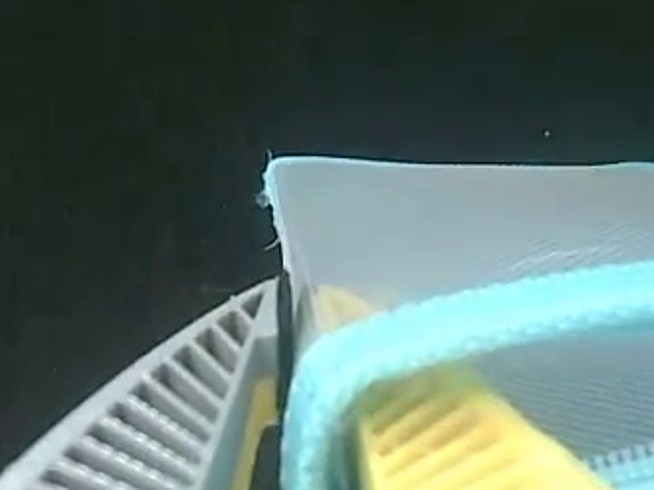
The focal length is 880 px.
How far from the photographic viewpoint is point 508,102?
0.857 ft

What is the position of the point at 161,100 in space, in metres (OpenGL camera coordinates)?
(-0.050, 0.043, -0.268)

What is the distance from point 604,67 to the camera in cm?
26.0

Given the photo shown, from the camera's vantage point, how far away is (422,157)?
262 mm

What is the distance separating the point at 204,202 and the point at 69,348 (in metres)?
0.06

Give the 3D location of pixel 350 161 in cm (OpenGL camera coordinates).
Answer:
(0.7, 2.4, -25.2)

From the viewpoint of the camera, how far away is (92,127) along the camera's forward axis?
0.27 metres

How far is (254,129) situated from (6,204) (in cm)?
7.5

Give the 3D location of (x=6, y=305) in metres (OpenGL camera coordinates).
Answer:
(-0.091, -0.017, -0.263)

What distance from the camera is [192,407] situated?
4.24 inches

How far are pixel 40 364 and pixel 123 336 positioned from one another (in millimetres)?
24

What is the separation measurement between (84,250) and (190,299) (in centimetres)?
3.4

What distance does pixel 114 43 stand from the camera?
0.27 m

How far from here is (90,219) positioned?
265 millimetres

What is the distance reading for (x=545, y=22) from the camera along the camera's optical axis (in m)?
0.26

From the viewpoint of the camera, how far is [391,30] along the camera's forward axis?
0.27 metres

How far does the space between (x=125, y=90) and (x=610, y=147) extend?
146 mm
